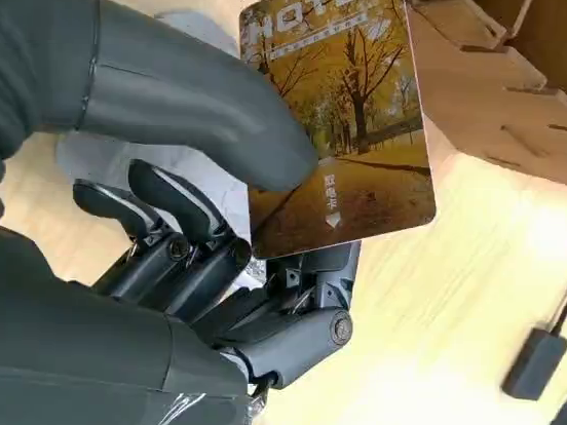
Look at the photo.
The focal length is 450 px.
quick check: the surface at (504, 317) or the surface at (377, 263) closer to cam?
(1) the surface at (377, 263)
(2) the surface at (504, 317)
(1) the surface at (377, 263)

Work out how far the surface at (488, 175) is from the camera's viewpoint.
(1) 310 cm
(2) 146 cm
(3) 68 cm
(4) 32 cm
(4) 32 cm

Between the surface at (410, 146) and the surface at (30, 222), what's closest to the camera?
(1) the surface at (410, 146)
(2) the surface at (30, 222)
(1) the surface at (410, 146)

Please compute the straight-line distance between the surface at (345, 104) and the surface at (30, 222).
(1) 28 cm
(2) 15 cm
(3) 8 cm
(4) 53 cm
(2) 15 cm

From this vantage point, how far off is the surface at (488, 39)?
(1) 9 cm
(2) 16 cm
(2) 16 cm

